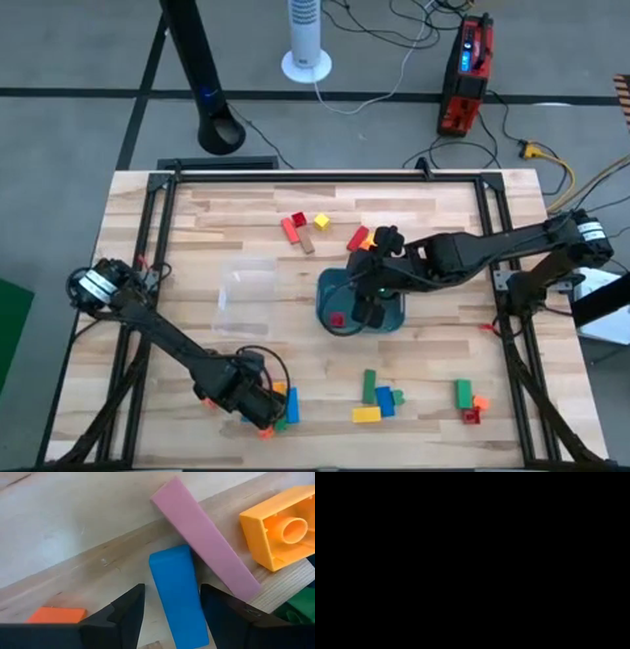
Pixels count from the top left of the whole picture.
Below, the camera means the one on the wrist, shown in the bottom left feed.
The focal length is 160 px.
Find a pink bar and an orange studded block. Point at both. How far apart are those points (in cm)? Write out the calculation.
Pink bar: at (204, 546), depth ≈ 8.4 cm
Orange studded block: at (280, 518), depth ≈ 7.8 cm
Difference across the image ≈ 3.8 cm
Depth difference = 8.4 - 7.8 = 0.6 cm
Straight-line distance = √(difference across the image² + depth difference²) = √(3.8² + 0.6²) = 3.8 cm
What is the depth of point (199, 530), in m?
0.081
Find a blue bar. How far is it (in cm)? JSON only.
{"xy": [178, 595], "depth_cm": 9.7}
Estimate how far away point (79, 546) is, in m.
0.098
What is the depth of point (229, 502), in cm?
9.2
